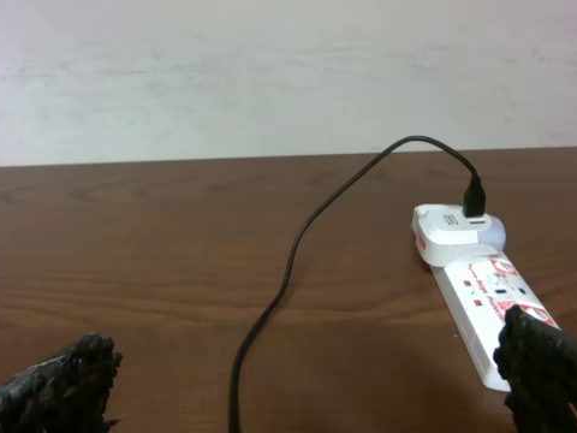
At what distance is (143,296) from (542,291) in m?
0.36

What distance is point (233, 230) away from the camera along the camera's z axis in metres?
0.45

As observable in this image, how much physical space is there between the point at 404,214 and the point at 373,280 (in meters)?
0.13

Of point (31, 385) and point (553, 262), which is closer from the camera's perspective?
point (31, 385)

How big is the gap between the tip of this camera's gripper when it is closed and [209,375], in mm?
214

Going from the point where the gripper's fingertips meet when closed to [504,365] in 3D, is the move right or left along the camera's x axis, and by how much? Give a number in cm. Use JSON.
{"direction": "right", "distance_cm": 4.8}

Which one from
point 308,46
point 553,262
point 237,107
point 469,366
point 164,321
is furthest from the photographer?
point 237,107

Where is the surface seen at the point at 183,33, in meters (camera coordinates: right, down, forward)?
(-0.145, -0.253, 0.535)

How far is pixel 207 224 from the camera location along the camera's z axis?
462 mm

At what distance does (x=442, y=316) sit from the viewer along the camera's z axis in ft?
1.05

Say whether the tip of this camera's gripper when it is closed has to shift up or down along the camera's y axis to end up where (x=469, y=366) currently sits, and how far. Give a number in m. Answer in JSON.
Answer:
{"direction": "down", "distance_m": 0.073}

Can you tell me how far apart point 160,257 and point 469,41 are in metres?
0.49

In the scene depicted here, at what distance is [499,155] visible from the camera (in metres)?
0.59

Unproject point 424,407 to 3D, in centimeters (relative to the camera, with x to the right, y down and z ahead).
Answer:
(8.9, 12.5, 25.4)

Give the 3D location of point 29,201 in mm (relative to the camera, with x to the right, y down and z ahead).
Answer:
(-356, -21, 534)

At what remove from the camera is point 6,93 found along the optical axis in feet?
1.92

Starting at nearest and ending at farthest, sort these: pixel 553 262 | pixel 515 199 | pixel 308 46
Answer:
pixel 553 262 → pixel 515 199 → pixel 308 46

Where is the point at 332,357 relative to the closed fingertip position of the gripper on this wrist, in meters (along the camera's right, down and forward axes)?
(0.033, 0.071, 0.197)

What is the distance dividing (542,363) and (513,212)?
432 millimetres

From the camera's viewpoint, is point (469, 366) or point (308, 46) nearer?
point (469, 366)

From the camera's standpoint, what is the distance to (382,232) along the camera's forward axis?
43.0cm

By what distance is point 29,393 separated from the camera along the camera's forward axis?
0.07 meters

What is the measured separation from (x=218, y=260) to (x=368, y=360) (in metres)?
0.18

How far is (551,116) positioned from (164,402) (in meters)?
0.64

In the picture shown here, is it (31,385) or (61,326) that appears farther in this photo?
(61,326)

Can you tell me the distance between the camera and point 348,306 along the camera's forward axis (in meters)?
0.34

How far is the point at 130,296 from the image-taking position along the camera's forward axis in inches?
14.23
